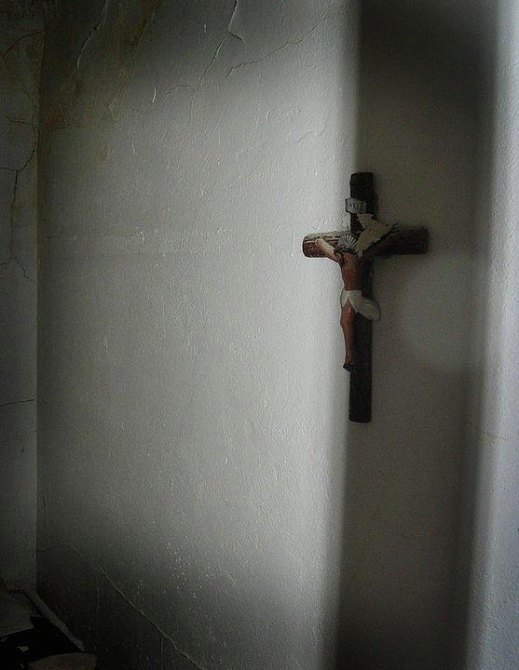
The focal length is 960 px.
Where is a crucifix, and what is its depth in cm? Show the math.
Pixel: (361, 280)
Endpoints: (357, 422), (366, 172)
Span in pixels = √((366 − 357)² + (422 − 172)²) = 250 px
True span ≈ 40.0 cm
Distance = focal length × true span ÷ span in pixels = 960 × 40.0 ÷ 250 = 153.6 cm
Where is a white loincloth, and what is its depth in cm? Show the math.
Pixel: (361, 304)
Endpoints: (341, 291), (379, 316)
Span in pixels = √((379 − 341)² + (316 − 291)²) = 45 px
True span ≈ 7.3 cm
Distance = focal length × true span ÷ span in pixels = 960 × 7.3 ÷ 45 = 155.7 cm
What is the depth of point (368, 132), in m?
1.553
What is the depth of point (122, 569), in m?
2.227
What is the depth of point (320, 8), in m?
1.620
